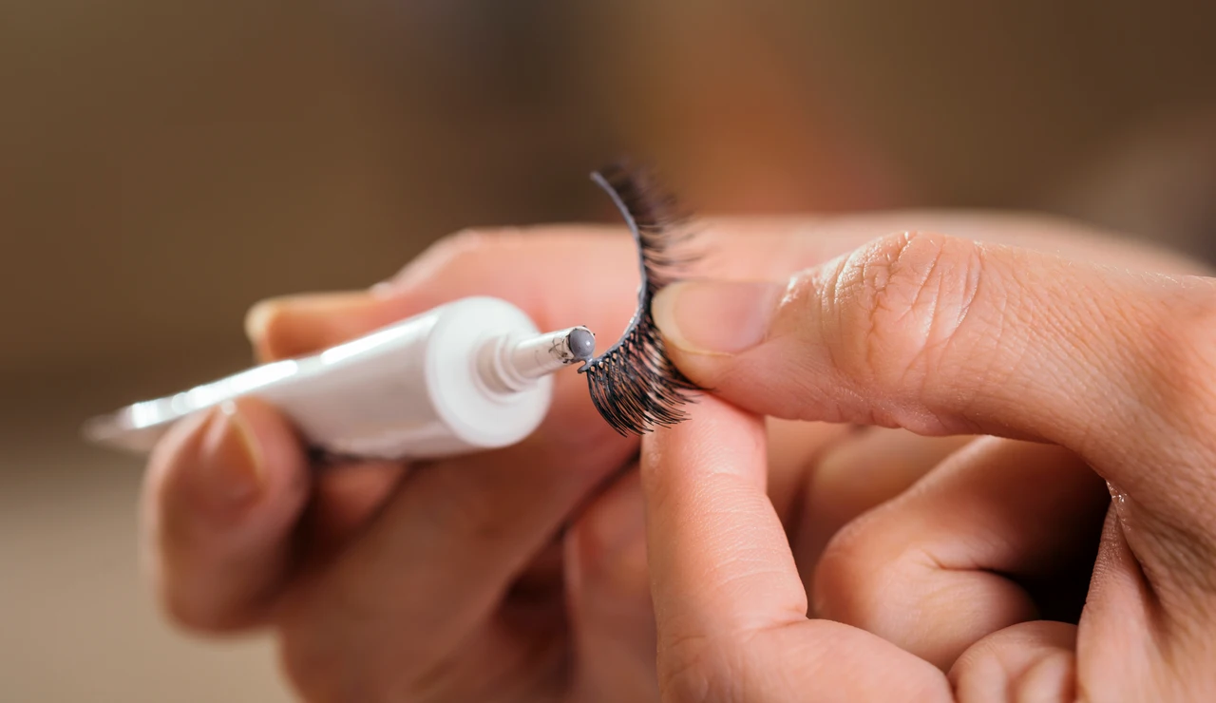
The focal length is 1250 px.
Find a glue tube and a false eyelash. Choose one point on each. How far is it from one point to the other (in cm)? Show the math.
Glue tube: at (394, 389), depth ≈ 13.9 cm
False eyelash: at (642, 347), depth ≈ 13.0 cm
Gap across the image ≈ 2.8 cm
Depth gap = 13.9 - 13.0 = 0.9 cm
Straight-line distance = √(gap across the image² + depth gap²) = √(2.8² + 0.9²) = 2.9 cm
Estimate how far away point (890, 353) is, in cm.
11.7
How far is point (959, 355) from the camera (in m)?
0.12
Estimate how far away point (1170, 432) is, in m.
0.11
